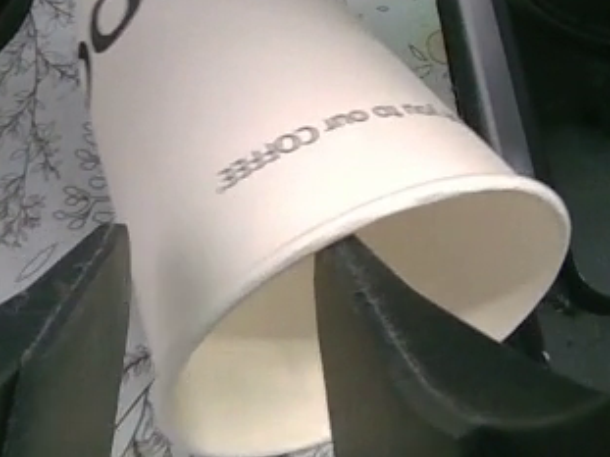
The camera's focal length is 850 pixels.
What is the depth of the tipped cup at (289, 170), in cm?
16.2
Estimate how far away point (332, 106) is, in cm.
14.8
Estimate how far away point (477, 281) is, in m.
0.178
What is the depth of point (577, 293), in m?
0.203
